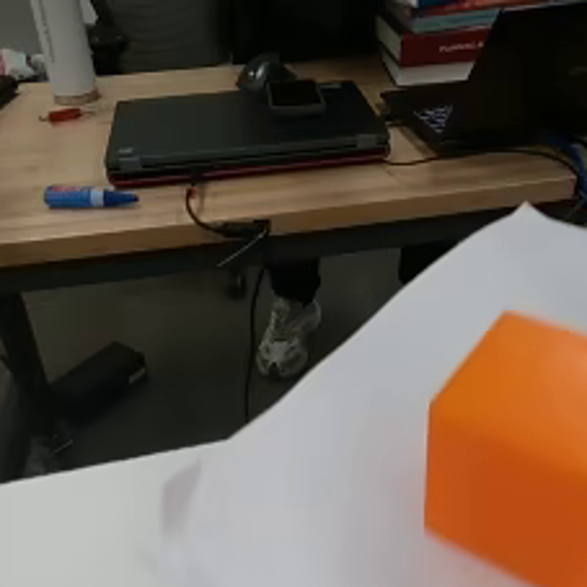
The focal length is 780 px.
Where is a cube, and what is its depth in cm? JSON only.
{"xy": [544, 453], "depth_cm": 15.2}
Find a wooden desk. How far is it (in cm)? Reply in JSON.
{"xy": [174, 218], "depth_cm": 92.2}
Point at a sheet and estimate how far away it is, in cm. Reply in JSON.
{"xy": [334, 492], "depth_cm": 19.6}
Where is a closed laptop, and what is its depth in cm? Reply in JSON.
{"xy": [244, 125], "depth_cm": 105.4}
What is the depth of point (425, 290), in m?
0.266
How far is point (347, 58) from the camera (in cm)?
138.0
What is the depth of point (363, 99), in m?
1.118
